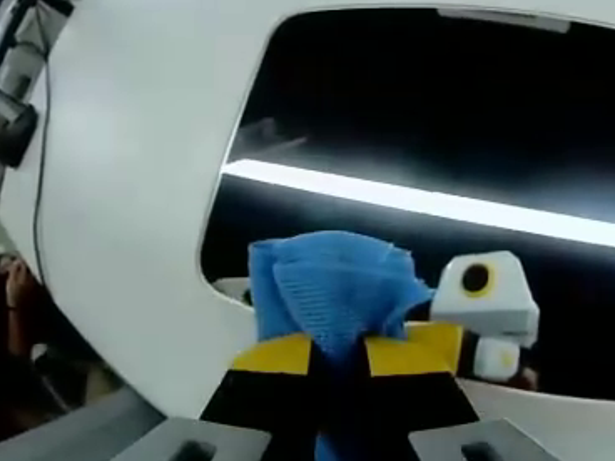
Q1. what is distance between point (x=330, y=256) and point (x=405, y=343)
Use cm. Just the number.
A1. 3.6

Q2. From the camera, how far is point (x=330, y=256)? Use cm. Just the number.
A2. 10.9

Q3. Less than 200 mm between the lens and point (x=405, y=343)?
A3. yep

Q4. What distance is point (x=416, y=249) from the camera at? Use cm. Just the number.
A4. 13.0

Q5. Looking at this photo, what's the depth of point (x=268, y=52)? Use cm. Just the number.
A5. 18.0

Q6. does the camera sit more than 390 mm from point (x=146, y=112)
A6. nope

